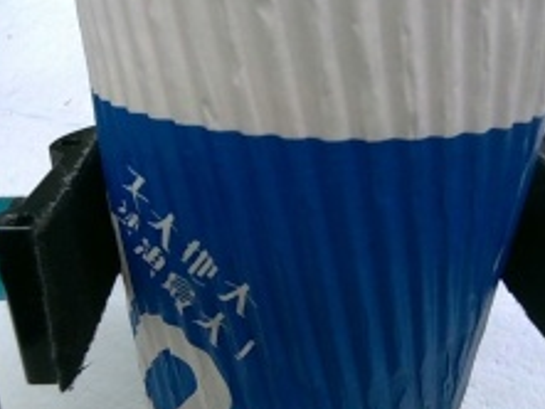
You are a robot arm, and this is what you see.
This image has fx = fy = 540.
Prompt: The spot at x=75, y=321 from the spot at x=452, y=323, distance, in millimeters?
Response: 56 mm

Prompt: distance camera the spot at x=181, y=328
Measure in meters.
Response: 0.075 m

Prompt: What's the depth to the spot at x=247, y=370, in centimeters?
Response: 7.3 cm

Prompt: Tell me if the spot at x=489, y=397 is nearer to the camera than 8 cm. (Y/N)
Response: N

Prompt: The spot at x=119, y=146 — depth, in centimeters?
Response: 7.0 cm

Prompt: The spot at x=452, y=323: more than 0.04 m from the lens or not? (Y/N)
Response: Y

